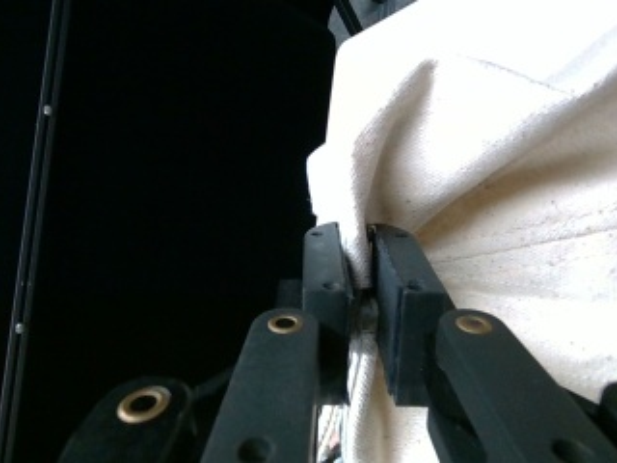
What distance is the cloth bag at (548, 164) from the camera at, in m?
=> I'd say 0.126 m.
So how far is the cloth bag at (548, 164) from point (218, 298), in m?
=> The distance is about 1.236 m.
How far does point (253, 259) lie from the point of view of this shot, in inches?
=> Its depth is about 53.3 in.
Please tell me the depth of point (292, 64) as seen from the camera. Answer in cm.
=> I'd estimate 144.4 cm.
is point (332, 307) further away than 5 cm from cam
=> Yes.
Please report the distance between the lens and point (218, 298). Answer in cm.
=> It's roughly 129.1 cm from the lens.
